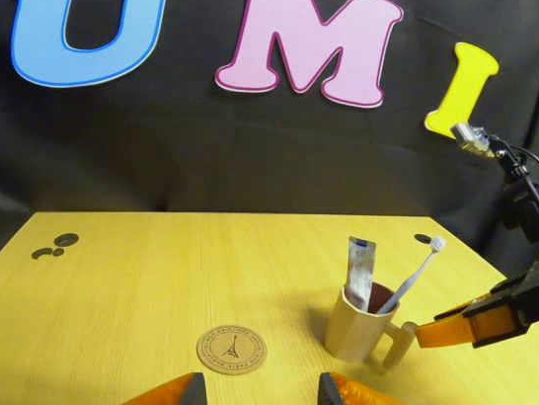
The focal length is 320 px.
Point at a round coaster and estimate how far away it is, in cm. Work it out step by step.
Pixel: (231, 350)
Endpoints: (196, 350), (266, 350)
Size in the image = 266 - 196 = 70 px
Physical size ≈ 9.0 cm
Depth = focal length × physical size / size in the image = 320 × 9.0 / 70 = 41.1 cm
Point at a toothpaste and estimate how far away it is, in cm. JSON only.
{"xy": [360, 269], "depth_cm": 35.9}
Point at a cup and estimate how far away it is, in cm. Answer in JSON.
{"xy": [355, 327], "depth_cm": 35.6}
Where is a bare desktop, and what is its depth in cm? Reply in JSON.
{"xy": [49, 340], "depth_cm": 33.6}
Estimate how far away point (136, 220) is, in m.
0.661
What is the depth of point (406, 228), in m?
0.804
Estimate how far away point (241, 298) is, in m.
0.490
